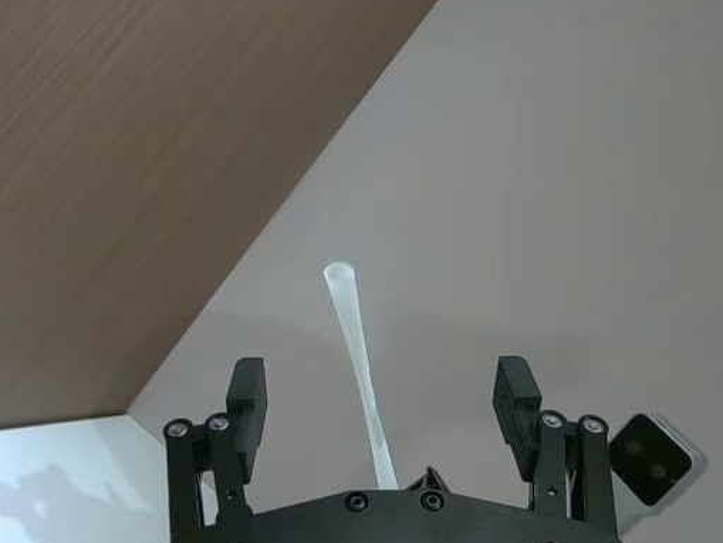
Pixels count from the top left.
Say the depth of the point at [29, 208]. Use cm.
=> 43.9 cm
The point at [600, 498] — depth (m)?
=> 0.136 m
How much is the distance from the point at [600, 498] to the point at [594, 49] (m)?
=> 0.681 m
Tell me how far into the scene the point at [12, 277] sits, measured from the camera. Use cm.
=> 47.1 cm
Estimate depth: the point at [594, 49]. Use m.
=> 0.684 m
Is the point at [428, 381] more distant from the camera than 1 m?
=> No
